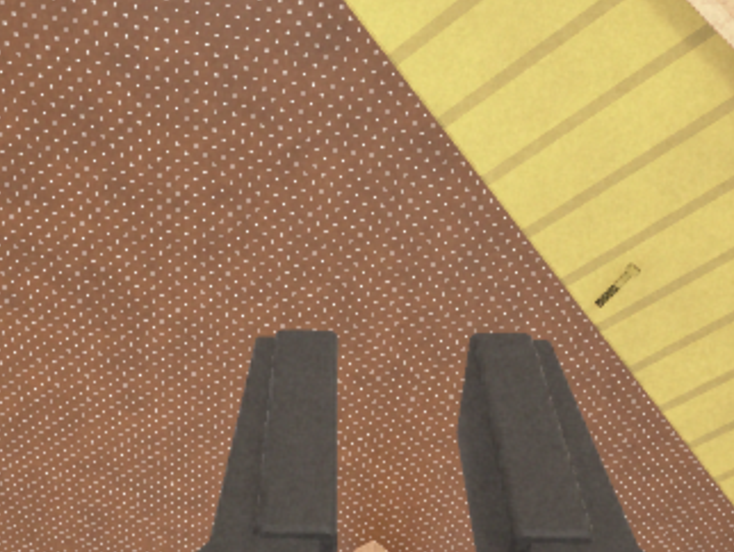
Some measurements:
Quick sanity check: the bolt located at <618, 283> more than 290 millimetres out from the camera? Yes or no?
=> yes
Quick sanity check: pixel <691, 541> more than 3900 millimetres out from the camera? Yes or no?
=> no
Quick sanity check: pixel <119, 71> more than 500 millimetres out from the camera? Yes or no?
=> yes
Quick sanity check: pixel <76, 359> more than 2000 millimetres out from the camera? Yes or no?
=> no
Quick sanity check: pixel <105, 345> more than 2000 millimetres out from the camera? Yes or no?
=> no
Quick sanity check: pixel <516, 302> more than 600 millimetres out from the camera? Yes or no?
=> yes
